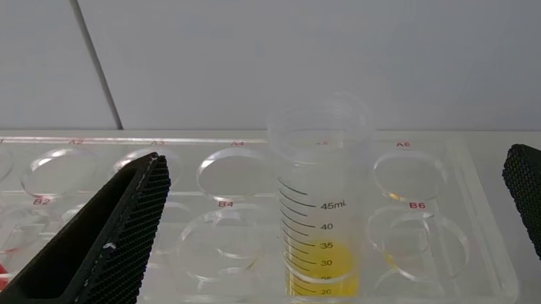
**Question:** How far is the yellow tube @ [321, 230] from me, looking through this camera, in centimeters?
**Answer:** Approximately 13.4 centimeters.

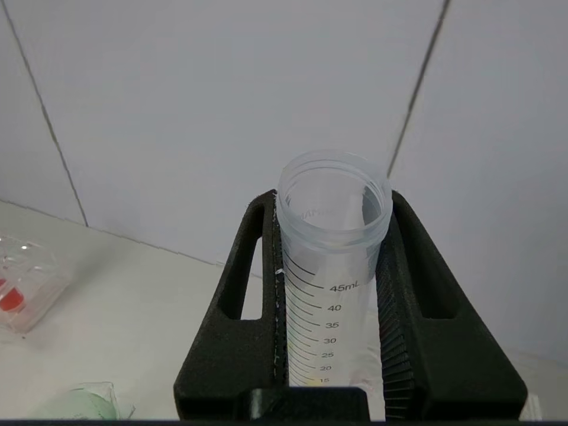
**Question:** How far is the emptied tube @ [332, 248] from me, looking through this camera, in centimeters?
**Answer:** Approximately 14.2 centimeters.

